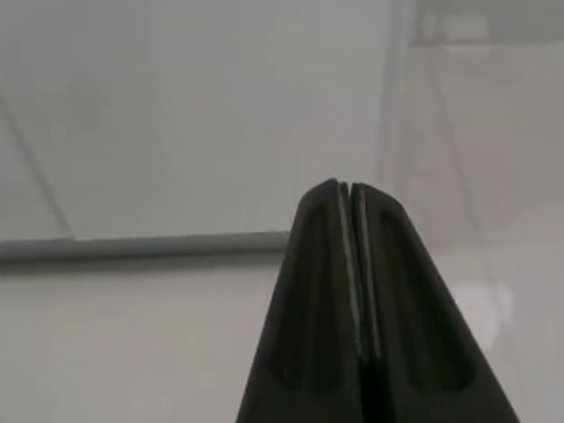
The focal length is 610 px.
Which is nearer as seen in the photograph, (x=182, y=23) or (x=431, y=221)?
(x=182, y=23)

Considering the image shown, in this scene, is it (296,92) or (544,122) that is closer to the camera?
(296,92)

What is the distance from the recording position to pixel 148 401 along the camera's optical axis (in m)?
0.770

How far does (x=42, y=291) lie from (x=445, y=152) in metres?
0.672

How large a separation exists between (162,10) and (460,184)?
0.584m

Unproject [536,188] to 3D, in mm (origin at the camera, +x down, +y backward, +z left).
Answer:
(-38, -972, -411)

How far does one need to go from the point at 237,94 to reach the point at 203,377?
36.5 centimetres

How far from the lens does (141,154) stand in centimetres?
73.0

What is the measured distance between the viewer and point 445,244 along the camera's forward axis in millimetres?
912

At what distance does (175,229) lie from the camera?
2.767 ft

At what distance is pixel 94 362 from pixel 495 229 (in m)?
0.607

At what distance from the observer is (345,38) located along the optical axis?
0.606 metres

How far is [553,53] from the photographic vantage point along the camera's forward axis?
1191 mm

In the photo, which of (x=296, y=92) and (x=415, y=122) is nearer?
(x=296, y=92)

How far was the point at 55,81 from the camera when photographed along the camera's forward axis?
64.8 cm

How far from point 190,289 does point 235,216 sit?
0.447ft

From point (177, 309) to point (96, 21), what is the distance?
41.2 centimetres

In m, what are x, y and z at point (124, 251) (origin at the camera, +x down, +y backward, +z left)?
(0.060, -0.917, 0.231)

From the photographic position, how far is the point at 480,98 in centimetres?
111.5

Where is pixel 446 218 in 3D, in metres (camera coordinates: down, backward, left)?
(0.010, -0.943, -0.257)

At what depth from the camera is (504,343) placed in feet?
2.627
